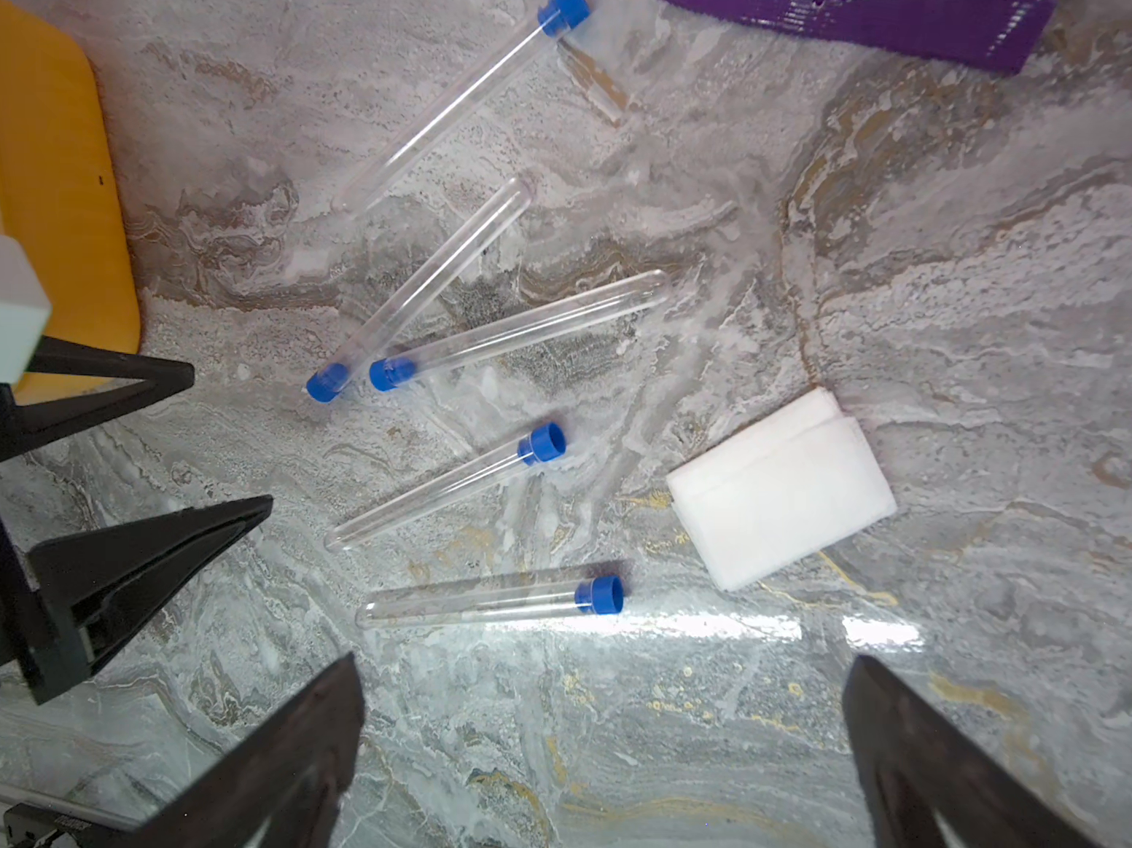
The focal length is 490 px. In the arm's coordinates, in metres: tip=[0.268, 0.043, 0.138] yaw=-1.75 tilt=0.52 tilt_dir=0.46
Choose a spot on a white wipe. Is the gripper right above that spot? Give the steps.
White wipe: at (787, 489)
Where the gripper would land: (690, 517)
Gap right in the image ≈ 0.038 m
Gap up in the image ≈ 0.015 m
Image right, in the arm's axes = (cos(yaw), sin(yaw)) = (cos(-1.75), sin(-1.75)) = (-0.178, -0.984)
Image up, in the arm's axes = (-sin(yaw), cos(yaw)) = (0.984, -0.178)
Move = gap right * image right + gap up * image up = 0.038 * (-0.178, -0.984) + 0.015 * (0.984, -0.178) = (0.008, -0.040) m
Goal = tip + move = (0.268, 0.043) + (0.008, -0.040) = (0.276, 0.003) m
Length of the move = sqrt(0.008^2 + (-0.040)^2) = 0.041 m
Lined up (within 0.02 m)? 0.041 >= 0.02, so no
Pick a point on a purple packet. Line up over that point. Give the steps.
Purple packet: at (977, 22)
Where the gripper would land: (690, 517)
Gap right in the image ≈ 0.093 m
Gap up in the image ≈ 0.167 m
Image right, in the arm's axes = (cos(yaw), sin(yaw)) = (cos(-1.75), sin(-1.75)) = (-0.178, -0.984)
Image up, in the arm's axes = (-sin(yaw), cos(yaw)) = (0.984, -0.178)
Move = gap right * image right + gap up * image up = 0.093 * (-0.178, -0.984) + 0.167 * (0.984, -0.178) = (0.148, -0.121) m
Goal = tip + move = (0.268, 0.043) + (0.148, -0.121) = (0.416, -0.078) m
Length of the move = sqrt(0.148^2 + (-0.121)^2) = 0.191 m
Lined up to begin with (within 0.02 m)? 0.191 >= 0.02, so no
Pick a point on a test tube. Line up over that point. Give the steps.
Test tube: at (641, 292)
Where the gripper would land: (690, 517)
Gap right in the image ≈ -0.022 m
Gap up in the image ≈ 0.090 m
Image right, in the arm's axes = (cos(yaw), sin(yaw)) = (cos(-1.75), sin(-1.75)) = (-0.178, -0.984)
Image up, in the arm's axes = (-sin(yaw), cos(yaw)) = (0.984, -0.178)
Move = gap right * image right + gap up * image up = -0.022 * (-0.178, -0.984) + 0.090 * (0.984, -0.178) = (0.092, 0.006) m
Goal = tip + move = (0.268, 0.043) + (0.092, 0.006) = (0.360, 0.049) m
Length of the move = sqrt(0.092^2 + 0.006^2) = 0.092 m
Lined up to begin with (within 0.02 m)? 0.092 >= 0.02, so no
